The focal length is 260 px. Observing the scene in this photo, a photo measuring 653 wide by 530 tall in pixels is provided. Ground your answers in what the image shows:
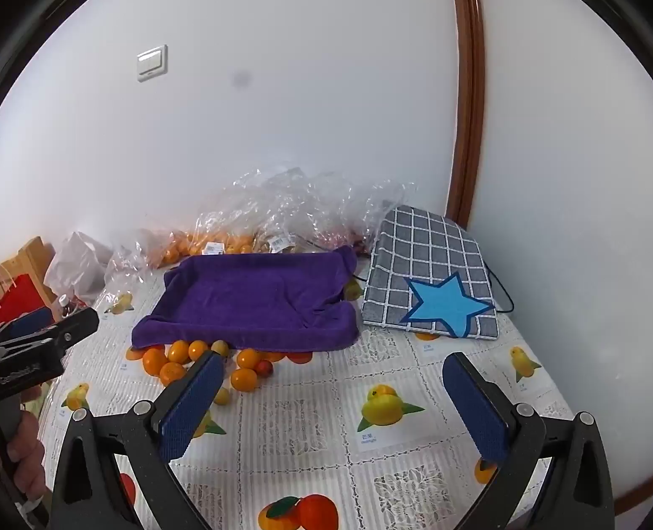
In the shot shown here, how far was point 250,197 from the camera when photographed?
58.4cm

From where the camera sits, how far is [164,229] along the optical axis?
2.072 ft

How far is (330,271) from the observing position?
1.634 ft

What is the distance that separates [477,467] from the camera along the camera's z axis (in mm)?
189

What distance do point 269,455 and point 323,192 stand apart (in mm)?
434

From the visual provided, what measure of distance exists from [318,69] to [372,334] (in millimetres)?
584

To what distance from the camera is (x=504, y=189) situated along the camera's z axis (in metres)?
0.493

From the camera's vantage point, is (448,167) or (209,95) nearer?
(209,95)

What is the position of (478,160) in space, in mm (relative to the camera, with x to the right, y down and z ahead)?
(402, -286, 566)

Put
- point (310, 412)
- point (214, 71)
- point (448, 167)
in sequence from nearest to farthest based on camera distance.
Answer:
point (310, 412)
point (214, 71)
point (448, 167)

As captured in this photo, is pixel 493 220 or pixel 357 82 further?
pixel 493 220

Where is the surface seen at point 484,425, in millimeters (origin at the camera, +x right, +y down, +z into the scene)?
(53, 53, 63)

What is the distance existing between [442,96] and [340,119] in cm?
28.9

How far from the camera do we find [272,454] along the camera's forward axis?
22.8 cm

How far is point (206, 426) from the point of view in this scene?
24.9 centimetres

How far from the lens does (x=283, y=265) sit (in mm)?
517

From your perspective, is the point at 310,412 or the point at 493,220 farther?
the point at 493,220

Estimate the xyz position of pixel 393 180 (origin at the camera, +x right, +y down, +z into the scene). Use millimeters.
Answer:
(176, -227, 648)

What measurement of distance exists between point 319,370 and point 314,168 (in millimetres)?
476

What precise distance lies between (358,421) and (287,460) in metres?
0.096

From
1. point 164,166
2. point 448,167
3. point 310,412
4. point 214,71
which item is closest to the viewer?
point 310,412

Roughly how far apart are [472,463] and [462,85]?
2.586ft

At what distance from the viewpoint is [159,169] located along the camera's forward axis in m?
0.548
